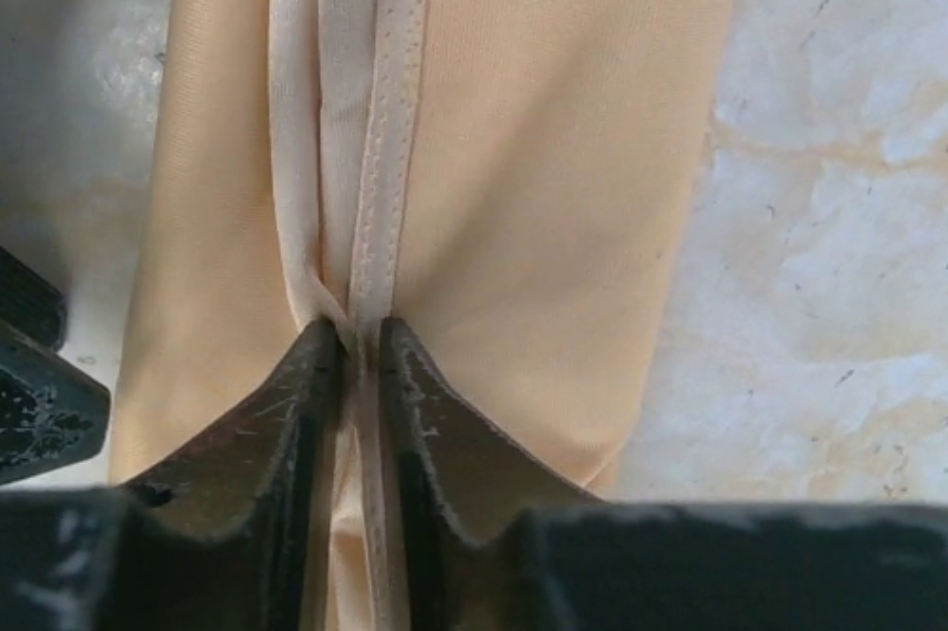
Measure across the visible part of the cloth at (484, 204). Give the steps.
Real span: about 9.3 cm
Endpoints: (156, 160), (682, 231)
Apparent span = sqrt((682 - 156)^2 + (231 - 160)^2) = 531 px
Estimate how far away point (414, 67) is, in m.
0.132
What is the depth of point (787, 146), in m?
0.146
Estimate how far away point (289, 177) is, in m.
0.137
